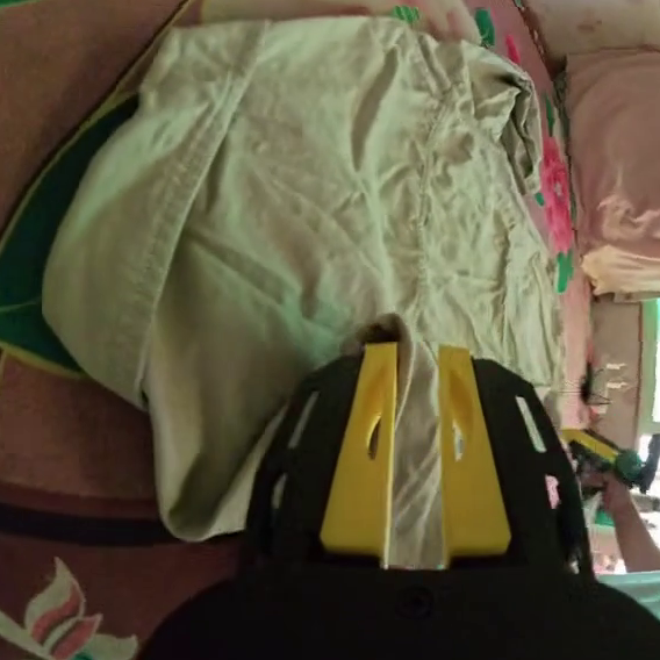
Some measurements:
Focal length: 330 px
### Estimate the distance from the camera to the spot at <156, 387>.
The depth is 125 mm.

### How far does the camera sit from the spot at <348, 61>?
The spot at <348, 61> sits about 209 mm away.

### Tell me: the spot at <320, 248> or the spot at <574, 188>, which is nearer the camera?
The spot at <320, 248> is nearer.

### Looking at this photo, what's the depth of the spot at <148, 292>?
Estimated at 119 mm.

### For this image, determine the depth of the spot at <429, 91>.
Close to 284 mm.

